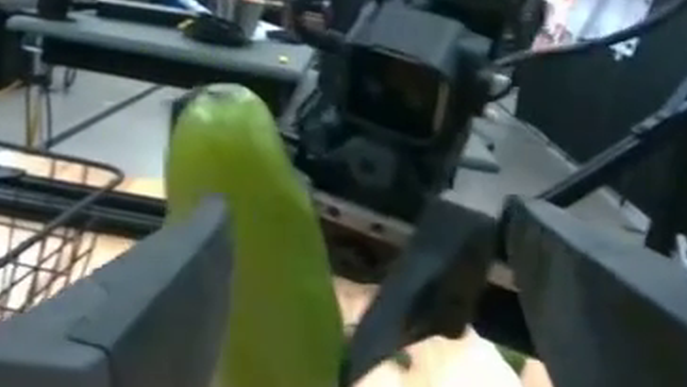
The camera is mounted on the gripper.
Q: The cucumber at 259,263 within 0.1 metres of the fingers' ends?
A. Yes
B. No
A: A
